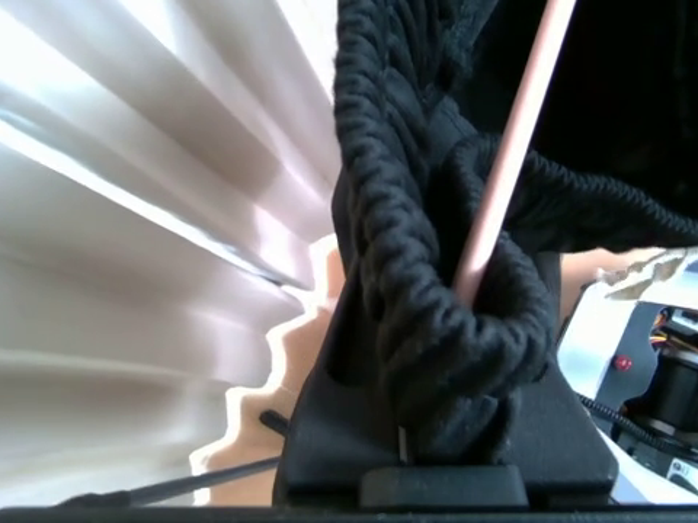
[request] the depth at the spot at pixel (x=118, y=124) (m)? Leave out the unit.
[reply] 0.684
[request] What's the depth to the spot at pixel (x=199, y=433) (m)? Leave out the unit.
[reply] 1.272
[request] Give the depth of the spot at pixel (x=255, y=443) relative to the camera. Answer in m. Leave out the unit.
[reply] 1.356
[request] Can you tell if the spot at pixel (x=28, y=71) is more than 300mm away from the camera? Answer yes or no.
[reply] Yes.
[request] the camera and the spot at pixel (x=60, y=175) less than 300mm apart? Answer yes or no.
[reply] No.
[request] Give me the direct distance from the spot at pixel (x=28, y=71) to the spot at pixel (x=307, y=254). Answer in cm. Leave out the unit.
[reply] 89.9
